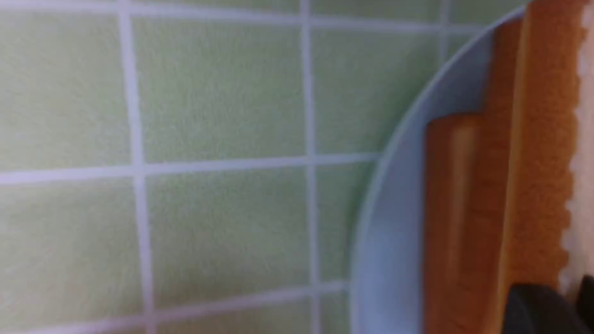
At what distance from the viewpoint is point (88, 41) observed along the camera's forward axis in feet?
0.512

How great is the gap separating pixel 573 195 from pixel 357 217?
0.247ft

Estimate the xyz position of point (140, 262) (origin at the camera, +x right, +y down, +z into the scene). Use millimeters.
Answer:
(-43, 27, 163)

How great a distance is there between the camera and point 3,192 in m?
0.149

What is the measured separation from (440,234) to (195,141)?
7.9 centimetres

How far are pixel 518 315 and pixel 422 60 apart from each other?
112 mm

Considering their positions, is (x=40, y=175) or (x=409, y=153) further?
(x=409, y=153)

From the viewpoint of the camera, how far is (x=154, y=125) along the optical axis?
163 mm

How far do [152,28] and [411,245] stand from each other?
0.103m

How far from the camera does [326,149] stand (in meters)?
0.184

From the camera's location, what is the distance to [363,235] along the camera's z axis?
0.589 feet

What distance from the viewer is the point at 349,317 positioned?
19.0 cm

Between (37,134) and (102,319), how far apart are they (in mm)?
52

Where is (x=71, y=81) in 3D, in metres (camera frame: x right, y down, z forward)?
(-0.058, -0.022, 0.155)

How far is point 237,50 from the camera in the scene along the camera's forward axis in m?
0.171

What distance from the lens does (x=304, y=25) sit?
0.179 meters

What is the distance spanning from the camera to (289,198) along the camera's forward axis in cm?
17.9

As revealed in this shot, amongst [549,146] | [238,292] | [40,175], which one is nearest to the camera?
[549,146]

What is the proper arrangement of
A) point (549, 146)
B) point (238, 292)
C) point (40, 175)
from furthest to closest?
point (238, 292) > point (40, 175) > point (549, 146)

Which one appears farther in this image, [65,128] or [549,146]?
[65,128]

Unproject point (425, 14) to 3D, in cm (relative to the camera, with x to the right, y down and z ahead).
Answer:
(4.4, -5.2, 19.6)

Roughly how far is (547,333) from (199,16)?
12.3 centimetres

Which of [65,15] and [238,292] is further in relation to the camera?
[238,292]
